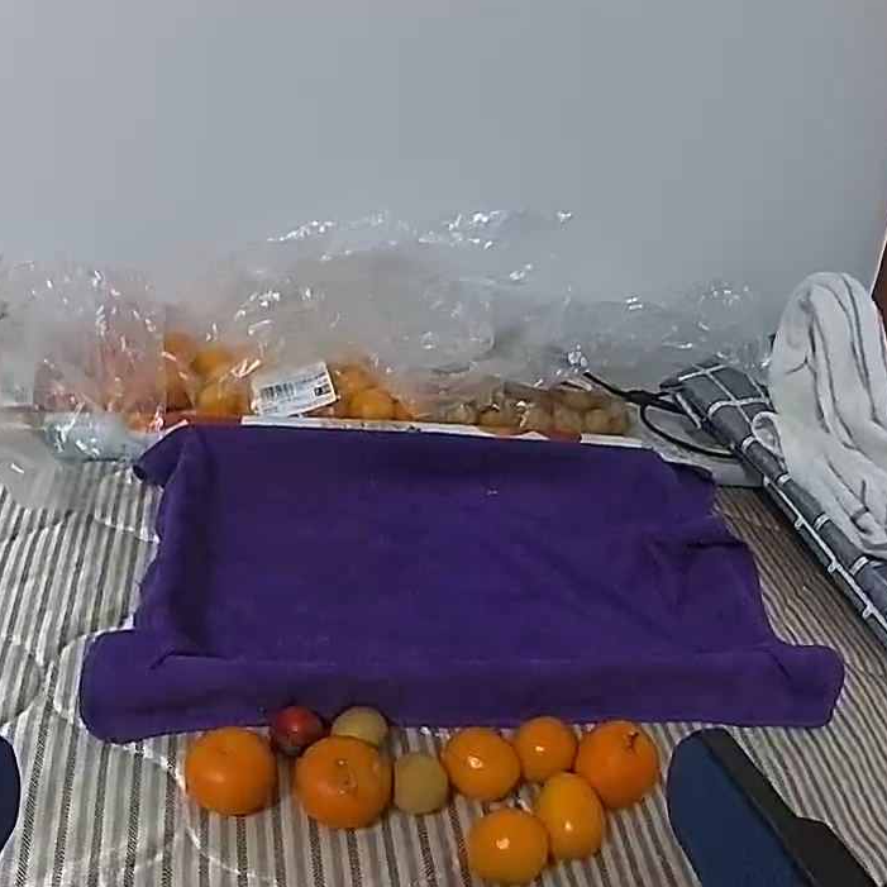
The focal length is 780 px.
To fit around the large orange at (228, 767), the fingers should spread 0.040 metres.
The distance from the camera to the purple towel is 0.449 metres.
